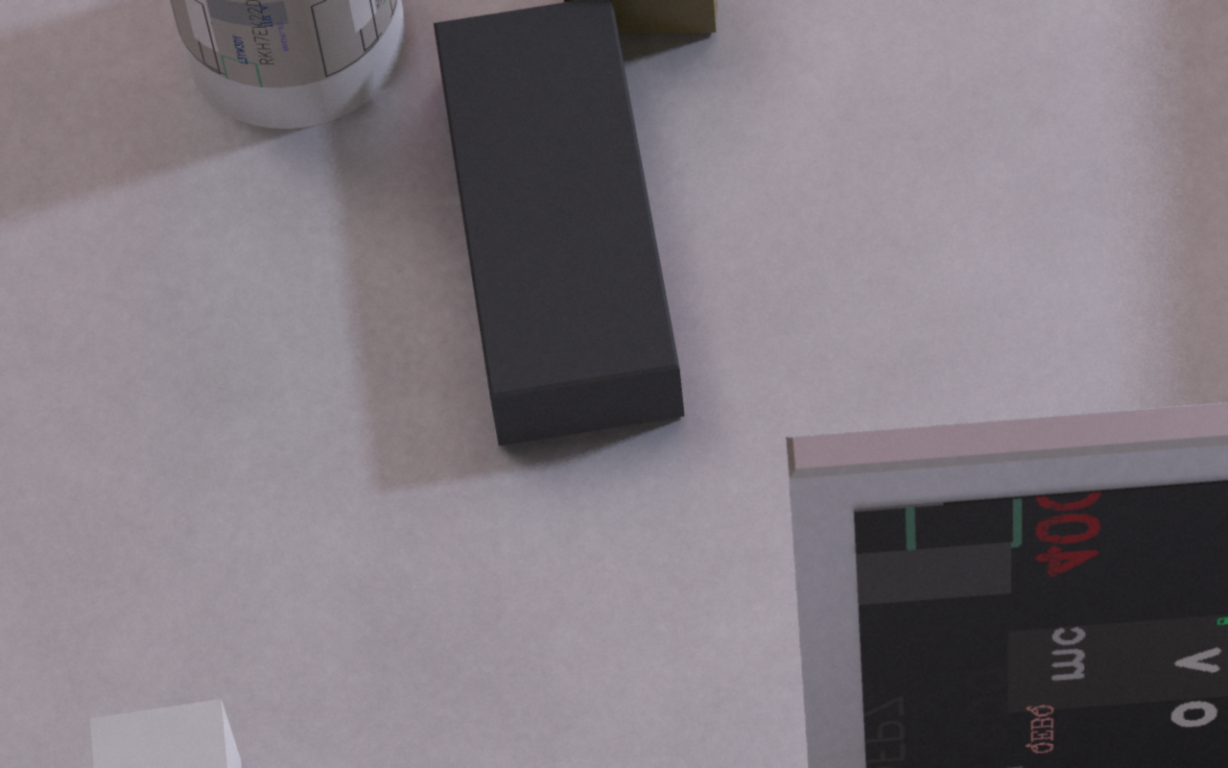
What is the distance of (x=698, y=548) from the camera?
81.2cm

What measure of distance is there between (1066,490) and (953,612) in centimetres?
3.1

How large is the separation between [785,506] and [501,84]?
114mm

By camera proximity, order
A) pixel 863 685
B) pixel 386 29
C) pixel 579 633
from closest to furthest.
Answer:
1. pixel 863 685
2. pixel 579 633
3. pixel 386 29

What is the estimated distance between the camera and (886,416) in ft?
2.71

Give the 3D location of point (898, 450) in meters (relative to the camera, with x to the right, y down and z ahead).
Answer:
(0.041, 0.010, 0.577)

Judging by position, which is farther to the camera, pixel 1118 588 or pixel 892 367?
pixel 892 367

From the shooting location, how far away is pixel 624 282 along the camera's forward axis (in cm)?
82.4

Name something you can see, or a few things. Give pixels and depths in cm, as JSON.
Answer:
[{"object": "block", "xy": [557, 222], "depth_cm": 83.4}]

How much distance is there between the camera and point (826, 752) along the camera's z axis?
62.7cm

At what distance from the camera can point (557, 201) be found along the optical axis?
32.94 inches

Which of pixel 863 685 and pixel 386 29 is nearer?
pixel 863 685

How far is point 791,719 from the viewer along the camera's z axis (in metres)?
0.79

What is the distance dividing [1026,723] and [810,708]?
0.03 metres

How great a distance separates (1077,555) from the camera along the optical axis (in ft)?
1.94

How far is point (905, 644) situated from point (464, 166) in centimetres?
26.3

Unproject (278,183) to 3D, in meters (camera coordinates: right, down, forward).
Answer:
(-0.073, -0.044, 0.869)

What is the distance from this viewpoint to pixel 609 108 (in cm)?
84.9
